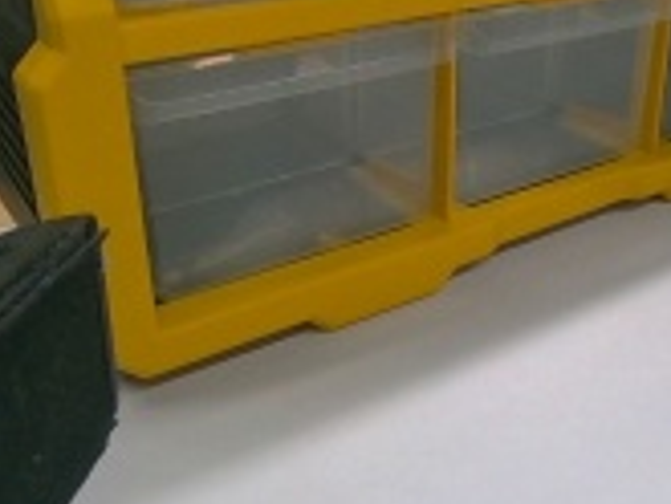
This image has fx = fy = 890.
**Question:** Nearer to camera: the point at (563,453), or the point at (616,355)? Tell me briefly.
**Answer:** Going with the point at (563,453).

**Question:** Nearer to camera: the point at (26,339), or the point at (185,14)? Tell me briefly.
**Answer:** Going with the point at (26,339).

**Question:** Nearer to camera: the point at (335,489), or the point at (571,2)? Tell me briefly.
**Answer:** Going with the point at (335,489).

